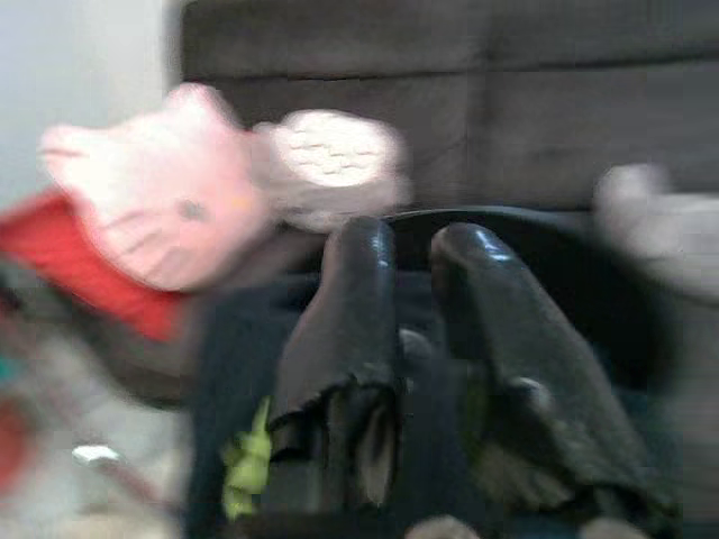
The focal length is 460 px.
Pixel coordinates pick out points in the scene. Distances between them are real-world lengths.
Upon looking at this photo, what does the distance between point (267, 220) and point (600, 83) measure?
741 millimetres

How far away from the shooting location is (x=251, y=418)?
198 millimetres

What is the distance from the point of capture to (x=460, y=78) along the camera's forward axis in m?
0.999

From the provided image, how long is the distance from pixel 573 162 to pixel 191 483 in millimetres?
960

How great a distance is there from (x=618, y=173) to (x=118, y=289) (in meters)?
0.988

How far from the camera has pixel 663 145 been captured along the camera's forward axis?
35.31 inches

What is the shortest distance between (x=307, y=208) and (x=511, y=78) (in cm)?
52.0

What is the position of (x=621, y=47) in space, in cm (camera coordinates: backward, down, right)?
(-89.0, -42.9, 52.2)

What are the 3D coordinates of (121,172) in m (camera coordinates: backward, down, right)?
(-0.800, -0.163, -0.421)

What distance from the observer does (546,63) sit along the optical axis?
36.81 inches

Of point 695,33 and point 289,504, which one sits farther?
point 695,33

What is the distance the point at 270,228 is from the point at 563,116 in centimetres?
66.4

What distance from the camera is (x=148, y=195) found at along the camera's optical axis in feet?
2.652

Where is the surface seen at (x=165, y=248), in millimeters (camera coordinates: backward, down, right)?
(-801, -27, -343)

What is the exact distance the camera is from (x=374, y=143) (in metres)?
0.913

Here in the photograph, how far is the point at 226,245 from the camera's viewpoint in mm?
869

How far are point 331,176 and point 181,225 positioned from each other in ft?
0.980

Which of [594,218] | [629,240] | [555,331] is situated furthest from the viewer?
[594,218]

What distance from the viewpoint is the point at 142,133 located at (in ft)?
2.806

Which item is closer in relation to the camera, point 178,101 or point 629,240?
point 629,240

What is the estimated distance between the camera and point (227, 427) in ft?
0.669

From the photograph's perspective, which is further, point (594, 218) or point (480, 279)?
point (594, 218)

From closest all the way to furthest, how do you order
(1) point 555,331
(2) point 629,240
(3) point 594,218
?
(1) point 555,331
(2) point 629,240
(3) point 594,218
